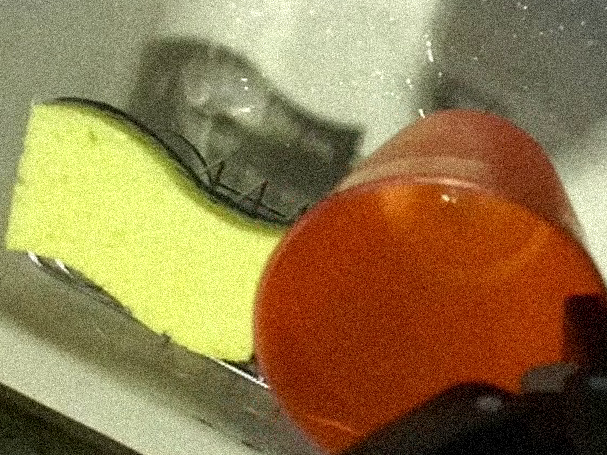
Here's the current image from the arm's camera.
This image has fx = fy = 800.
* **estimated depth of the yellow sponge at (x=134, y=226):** 34.3 centimeters.
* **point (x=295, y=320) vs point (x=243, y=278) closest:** Point (x=295, y=320).
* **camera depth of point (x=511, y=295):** 22.1 centimeters.
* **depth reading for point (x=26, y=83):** 38.7 centimeters.
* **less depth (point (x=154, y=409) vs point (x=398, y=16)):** Point (x=154, y=409).
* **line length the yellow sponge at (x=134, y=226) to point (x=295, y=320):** 17.3 centimeters.
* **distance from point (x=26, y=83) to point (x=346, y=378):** 25.5 centimeters.
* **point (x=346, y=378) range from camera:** 19.2 centimeters.
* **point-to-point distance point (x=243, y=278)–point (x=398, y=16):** 18.8 centimeters.
